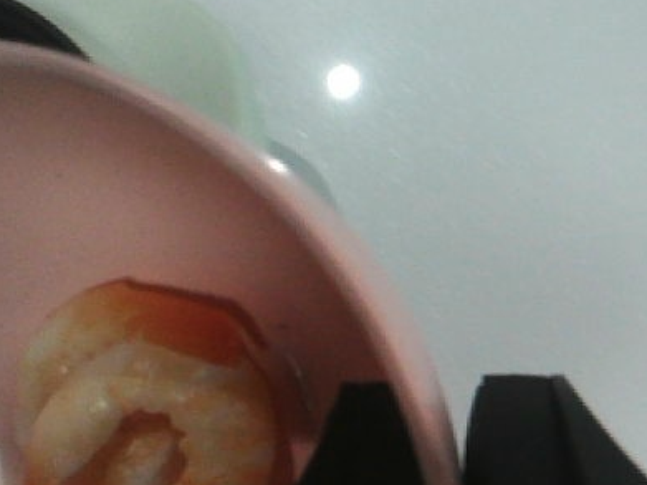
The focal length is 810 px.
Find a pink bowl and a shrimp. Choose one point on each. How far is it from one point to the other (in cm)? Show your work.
Pink bowl: pixel (63, 179), depth ≈ 13.5 cm
Shrimp: pixel (148, 411), depth ≈ 14.0 cm
Gap in the image plane ≈ 4.1 cm
Depth gap = 14.0 − 13.5 = 0.5 cm
Straight-line distance = √(gap in the image plane² + depth gap²) = √(4.1² + 0.5²) = 4.1 cm
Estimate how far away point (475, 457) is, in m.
0.094
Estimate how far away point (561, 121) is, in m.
0.286
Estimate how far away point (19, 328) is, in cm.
14.9
